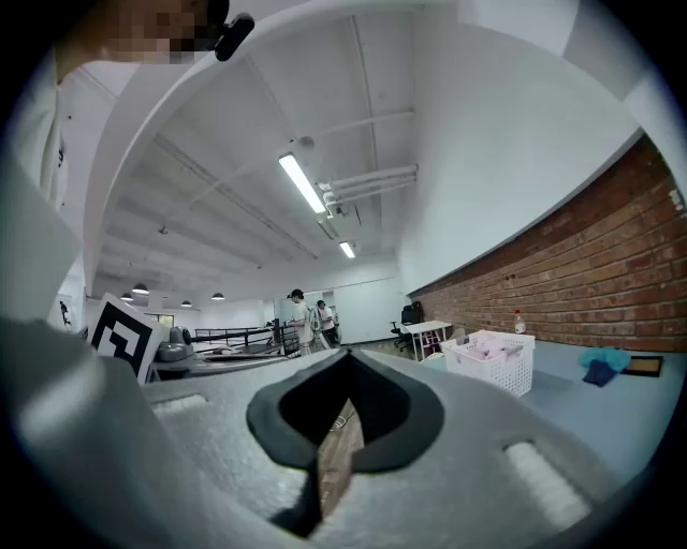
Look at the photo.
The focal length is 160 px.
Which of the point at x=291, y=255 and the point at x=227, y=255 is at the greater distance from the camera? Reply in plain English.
Comparing the point at x=291, y=255 with the point at x=227, y=255, the object at greater depth is the point at x=291, y=255.
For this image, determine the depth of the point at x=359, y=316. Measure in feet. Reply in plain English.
The camera sees the point at x=359, y=316 at a depth of 16.8 feet.
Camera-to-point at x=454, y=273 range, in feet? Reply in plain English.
The image puts the point at x=454, y=273 at a depth of 5.8 feet.
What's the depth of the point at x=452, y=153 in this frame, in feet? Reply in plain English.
The range from the camera to the point at x=452, y=153 is 3.3 feet.
